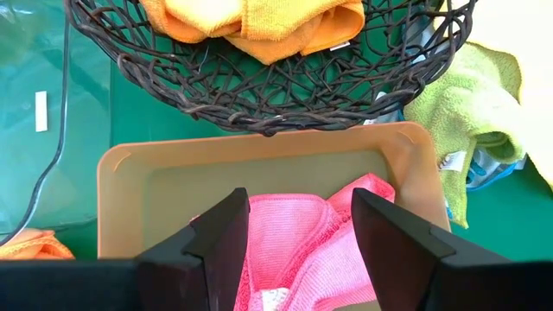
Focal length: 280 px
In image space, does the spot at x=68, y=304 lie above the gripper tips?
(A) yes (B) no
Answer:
B
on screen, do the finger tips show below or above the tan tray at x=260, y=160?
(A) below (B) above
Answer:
A
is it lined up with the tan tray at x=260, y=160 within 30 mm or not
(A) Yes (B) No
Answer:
B
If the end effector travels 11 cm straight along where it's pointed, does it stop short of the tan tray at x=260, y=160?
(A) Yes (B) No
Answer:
A
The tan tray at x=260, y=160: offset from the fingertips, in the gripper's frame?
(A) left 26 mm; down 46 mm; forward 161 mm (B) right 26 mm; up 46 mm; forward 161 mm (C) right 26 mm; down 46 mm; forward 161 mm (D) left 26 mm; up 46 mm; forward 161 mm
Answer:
A
